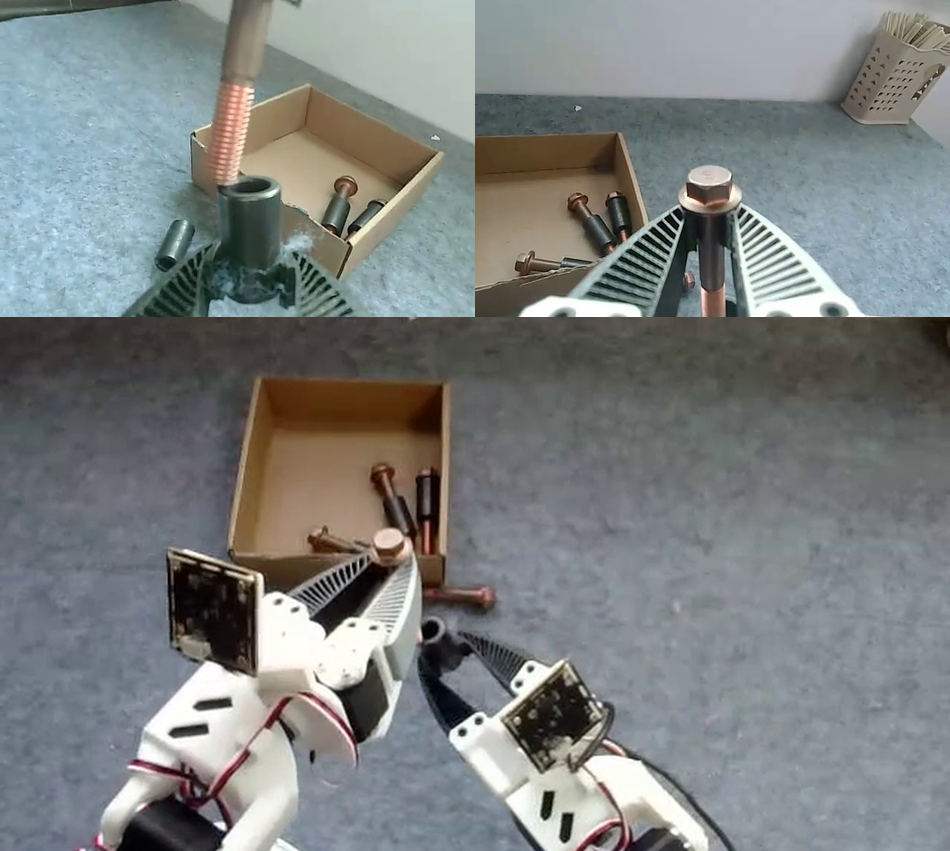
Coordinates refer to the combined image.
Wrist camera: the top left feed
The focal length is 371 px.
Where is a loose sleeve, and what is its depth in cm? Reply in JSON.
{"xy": [175, 244], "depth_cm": 24.9}
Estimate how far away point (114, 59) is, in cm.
48.9
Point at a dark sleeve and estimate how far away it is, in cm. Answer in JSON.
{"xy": [249, 219], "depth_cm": 9.7}
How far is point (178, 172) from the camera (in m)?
0.332
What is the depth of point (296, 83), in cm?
50.7
